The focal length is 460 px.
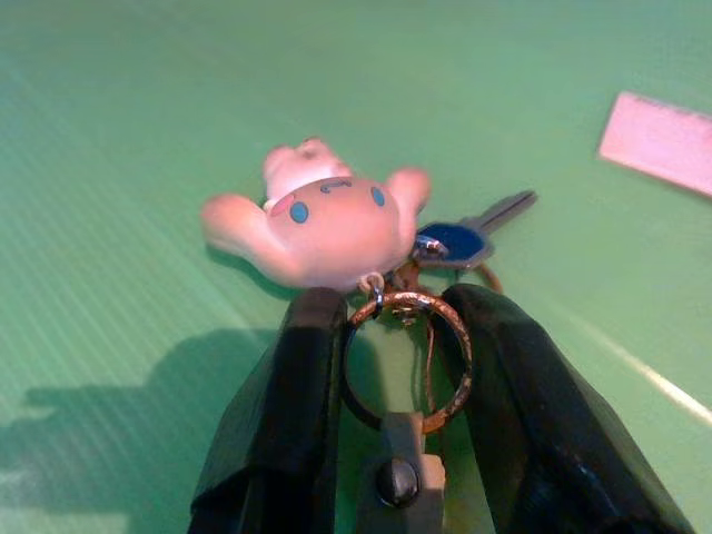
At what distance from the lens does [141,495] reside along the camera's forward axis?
0.094 meters

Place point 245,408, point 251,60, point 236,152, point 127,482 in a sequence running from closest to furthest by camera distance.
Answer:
point 245,408 → point 127,482 → point 236,152 → point 251,60

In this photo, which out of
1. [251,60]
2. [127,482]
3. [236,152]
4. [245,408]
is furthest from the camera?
[251,60]

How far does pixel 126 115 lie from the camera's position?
0.538 feet

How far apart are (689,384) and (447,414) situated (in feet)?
0.222

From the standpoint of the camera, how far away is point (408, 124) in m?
0.169

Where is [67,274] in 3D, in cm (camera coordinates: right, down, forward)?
(-7.8, 0.2, 12.1)

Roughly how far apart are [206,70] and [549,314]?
16.0 cm

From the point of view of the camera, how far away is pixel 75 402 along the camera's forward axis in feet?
0.339

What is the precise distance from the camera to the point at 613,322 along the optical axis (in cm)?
11.9

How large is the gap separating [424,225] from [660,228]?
77 mm

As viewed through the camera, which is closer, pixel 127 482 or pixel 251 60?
pixel 127 482

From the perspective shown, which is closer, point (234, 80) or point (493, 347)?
point (493, 347)

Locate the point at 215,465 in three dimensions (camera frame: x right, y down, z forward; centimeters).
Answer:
(-2.0, 2.8, 6.3)

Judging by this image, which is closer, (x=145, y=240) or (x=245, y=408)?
(x=245, y=408)

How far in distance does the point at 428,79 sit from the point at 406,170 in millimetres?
80

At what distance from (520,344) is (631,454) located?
2.1cm

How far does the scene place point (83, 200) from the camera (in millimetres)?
138

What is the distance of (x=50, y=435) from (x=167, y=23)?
0.183 meters

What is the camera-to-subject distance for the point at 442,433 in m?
0.094

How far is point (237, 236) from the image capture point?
11.1 cm

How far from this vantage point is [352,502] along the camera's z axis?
3.49 inches

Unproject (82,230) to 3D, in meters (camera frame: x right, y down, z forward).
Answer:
(-0.080, -0.011, 0.130)
